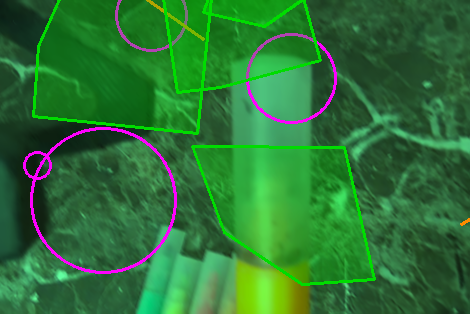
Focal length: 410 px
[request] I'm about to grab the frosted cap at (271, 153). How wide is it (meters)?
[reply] 0.015 meters
